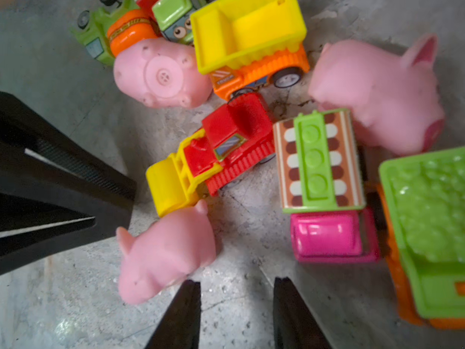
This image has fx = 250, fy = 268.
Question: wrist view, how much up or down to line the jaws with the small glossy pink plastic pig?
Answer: up: 0.006 m

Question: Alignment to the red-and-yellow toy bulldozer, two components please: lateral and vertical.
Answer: left: 0.001 m, up: 0.048 m

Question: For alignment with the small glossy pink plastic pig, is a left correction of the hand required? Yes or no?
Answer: yes

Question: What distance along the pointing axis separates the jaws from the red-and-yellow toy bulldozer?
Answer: 0.024 m

